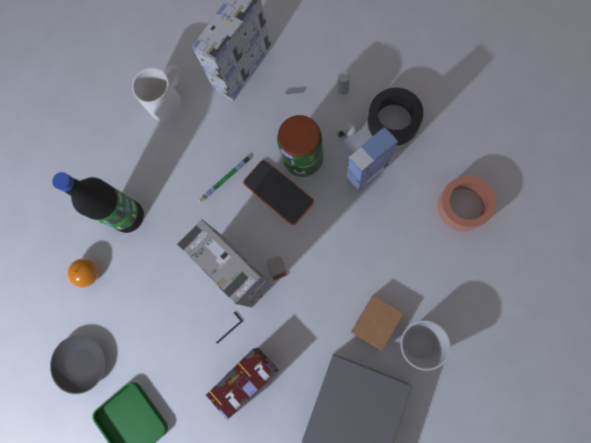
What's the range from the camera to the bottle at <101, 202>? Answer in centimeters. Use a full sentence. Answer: Measured from the camera, the bottle at <101, 202> is 99.0 cm away.
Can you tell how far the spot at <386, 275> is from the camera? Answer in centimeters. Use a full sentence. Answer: Judging by eye, the spot at <386, 275> is 112.6 cm from the camera.
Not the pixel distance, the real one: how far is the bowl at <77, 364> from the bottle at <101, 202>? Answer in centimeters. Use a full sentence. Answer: The estimated distance from the bottle at <101, 202> to the bowl at <77, 364> is 38.2 cm.
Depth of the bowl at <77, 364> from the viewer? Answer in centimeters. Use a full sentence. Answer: Judging by eye, the bowl at <77, 364> is 113.1 cm from the camera.
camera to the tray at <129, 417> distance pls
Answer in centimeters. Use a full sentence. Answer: The tray at <129, 417> has a depth from the camera of 110.4 cm.
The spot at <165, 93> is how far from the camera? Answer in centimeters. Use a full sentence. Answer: Measured from the camera, the spot at <165, 93> is 113.0 cm away.
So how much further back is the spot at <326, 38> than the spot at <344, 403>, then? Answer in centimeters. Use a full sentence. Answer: Relative to the camera, the spot at <326, 38> is deeper than the spot at <344, 403> by 20.9 cm.
